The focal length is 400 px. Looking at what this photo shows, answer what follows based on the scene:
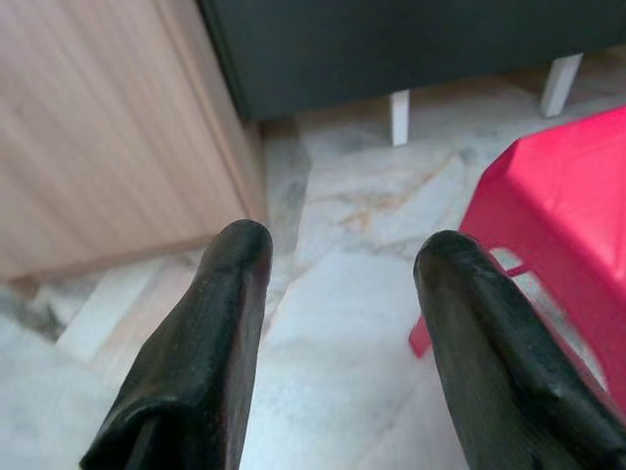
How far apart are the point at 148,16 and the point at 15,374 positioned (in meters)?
0.743

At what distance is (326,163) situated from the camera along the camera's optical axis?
1054 mm

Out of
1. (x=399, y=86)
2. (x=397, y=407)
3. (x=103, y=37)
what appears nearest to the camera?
(x=103, y=37)

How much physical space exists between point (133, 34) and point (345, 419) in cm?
64.2

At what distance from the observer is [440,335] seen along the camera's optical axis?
0.292ft

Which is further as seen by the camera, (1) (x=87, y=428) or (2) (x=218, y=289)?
(1) (x=87, y=428)

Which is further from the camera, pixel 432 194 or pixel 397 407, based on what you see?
pixel 432 194

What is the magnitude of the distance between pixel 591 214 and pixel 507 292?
0.866 feet

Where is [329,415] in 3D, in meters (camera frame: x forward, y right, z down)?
(0.652, 0.021, 0.298)

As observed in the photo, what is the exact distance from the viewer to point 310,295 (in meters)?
0.803

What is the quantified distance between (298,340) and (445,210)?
436mm

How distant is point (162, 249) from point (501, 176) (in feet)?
2.306

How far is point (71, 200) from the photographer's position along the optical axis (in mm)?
696

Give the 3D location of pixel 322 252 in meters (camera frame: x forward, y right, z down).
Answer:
(0.867, 0.012, 0.037)

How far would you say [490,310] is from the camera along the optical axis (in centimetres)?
6.8

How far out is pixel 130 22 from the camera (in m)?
0.494

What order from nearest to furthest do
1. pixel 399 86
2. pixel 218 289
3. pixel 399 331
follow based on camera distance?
pixel 218 289, pixel 399 331, pixel 399 86

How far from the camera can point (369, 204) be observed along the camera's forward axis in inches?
36.86

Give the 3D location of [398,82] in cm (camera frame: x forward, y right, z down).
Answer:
(81.4, 16.9, -31.4)

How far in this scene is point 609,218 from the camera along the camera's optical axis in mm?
274

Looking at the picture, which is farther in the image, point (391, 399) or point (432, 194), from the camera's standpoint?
point (432, 194)

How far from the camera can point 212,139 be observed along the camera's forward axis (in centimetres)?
64.4

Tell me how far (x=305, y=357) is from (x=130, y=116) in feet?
1.629
